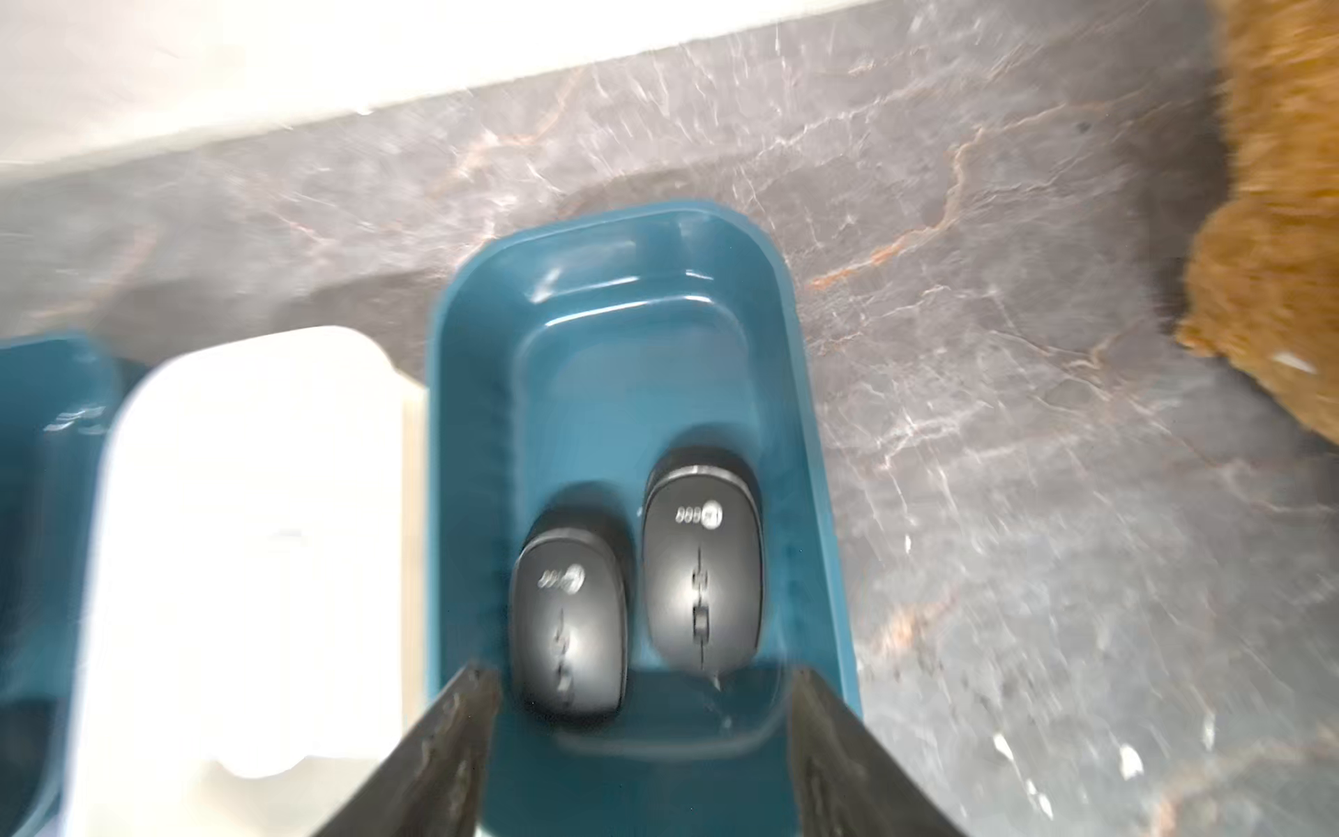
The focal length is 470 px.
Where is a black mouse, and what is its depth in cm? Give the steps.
Location: (699, 515)
Endpoints: (642, 564), (761, 564)
Apparent size = 761 − 642 = 119 px
Actual size ≈ 5.4 cm
Depth = focal length × actual size ÷ apparent size = 470 × 5.4 ÷ 119 = 21.3 cm
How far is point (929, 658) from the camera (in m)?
0.216
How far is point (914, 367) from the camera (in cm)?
23.9
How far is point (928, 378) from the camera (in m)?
0.237
